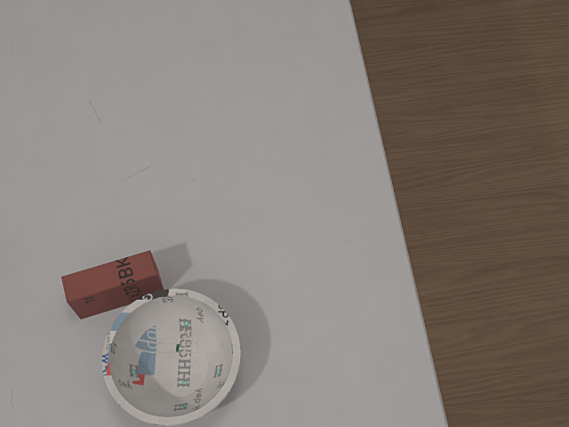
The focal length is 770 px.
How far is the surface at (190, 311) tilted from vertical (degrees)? 28 deg
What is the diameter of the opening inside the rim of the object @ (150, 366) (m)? 0.083 m
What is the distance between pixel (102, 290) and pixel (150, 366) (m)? 0.066 m
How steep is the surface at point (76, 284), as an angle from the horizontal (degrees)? 0 deg
